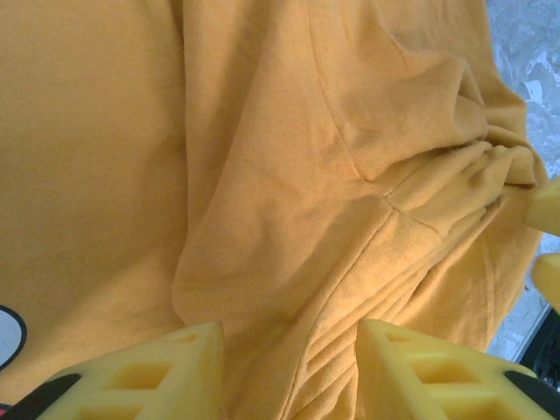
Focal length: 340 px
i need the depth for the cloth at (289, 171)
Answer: Roughly 11.4 cm
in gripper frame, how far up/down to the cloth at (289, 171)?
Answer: Up: 3.4 cm
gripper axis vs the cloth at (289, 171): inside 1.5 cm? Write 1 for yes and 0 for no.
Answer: 0
